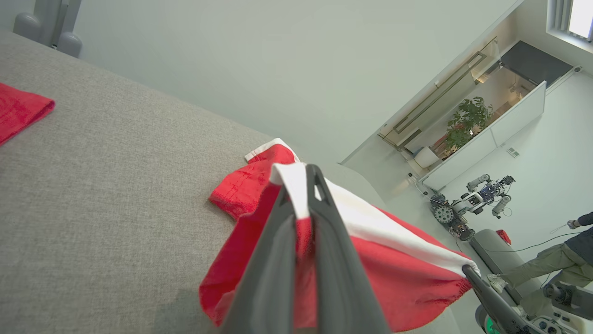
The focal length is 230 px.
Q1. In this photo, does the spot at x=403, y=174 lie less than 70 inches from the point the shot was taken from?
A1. No

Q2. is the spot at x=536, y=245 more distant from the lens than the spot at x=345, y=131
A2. Yes

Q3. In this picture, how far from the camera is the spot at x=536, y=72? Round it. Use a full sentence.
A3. Relative to the camera, the spot at x=536, y=72 sits at a depth of 112 inches.

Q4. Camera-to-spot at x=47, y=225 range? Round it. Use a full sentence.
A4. The distance between the lens and the spot at x=47, y=225 is 5 inches.

